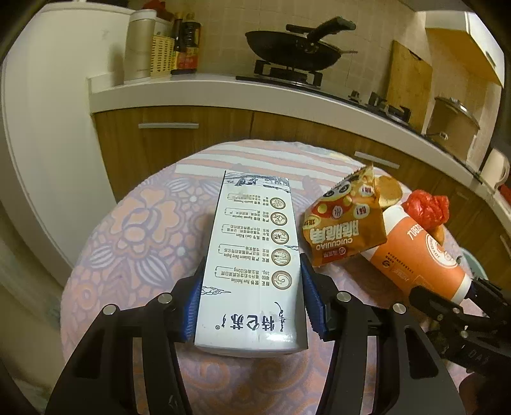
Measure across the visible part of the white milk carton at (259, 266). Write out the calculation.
True size ≈ 5.1 cm
Endpoints: (206, 260), (300, 271)
Size in the image = √((300 − 206)² + (271 − 260)²) = 95 px
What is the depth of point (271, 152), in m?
0.309
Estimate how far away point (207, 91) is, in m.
0.306
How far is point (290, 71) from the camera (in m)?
0.496
